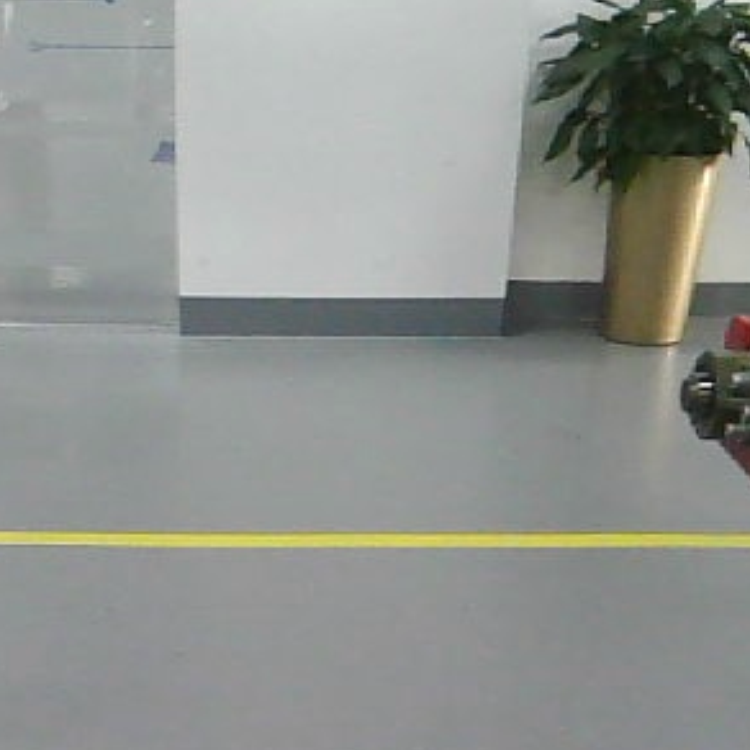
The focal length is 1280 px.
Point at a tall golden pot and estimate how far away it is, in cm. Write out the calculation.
Location: (658, 217)
Edges: (642, 343), (668, 157)
Apparent size = sqrt((668 - 642)^2 + (343 - 157)^2) = 188 px
Actual size ≈ 50.4 cm
Depth = focal length * actual size / apparent size = 1280 * 50.4 / 188 = 343.1 cm
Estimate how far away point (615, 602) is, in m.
2.146
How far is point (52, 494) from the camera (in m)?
2.555
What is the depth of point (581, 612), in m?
2.117
